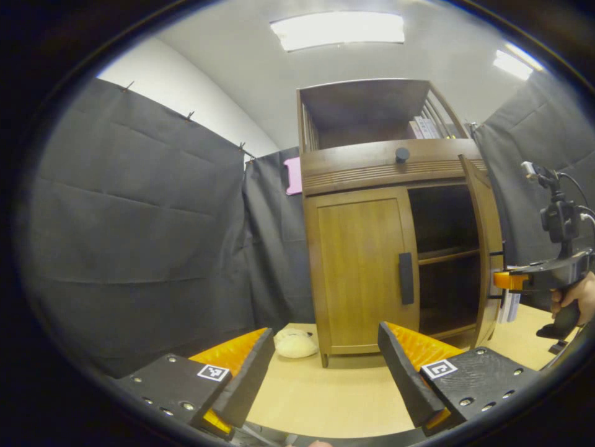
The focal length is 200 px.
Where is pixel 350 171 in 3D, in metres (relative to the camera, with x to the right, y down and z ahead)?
(0.097, -0.110, 0.348)

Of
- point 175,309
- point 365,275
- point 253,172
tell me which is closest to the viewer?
point 365,275

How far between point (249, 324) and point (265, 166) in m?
0.858

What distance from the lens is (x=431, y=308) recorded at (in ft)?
1.388

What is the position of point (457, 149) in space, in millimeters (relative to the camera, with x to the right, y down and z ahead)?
(313, -172, 272)

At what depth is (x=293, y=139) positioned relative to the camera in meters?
1.483

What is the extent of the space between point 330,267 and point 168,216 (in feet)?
1.796

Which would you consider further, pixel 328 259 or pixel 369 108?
pixel 369 108

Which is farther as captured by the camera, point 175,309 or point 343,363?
point 175,309

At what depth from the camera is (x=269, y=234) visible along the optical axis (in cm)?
87.6

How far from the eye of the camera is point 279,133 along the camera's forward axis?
4.662 feet

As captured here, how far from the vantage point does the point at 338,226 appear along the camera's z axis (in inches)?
13.50

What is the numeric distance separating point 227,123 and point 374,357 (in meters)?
1.361

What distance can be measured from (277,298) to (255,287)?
11.5cm

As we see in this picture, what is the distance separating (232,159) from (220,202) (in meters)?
0.269

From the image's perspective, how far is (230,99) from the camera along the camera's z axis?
41.65 inches

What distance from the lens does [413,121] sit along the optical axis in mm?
459

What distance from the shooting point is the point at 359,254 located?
0.326 metres

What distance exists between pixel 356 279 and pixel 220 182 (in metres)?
0.722

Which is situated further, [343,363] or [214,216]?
[214,216]

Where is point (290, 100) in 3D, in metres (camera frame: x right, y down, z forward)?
(-0.076, -0.983, 1.150)

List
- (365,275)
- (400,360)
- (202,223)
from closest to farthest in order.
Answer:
(400,360), (365,275), (202,223)

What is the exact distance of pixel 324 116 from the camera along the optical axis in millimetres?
575
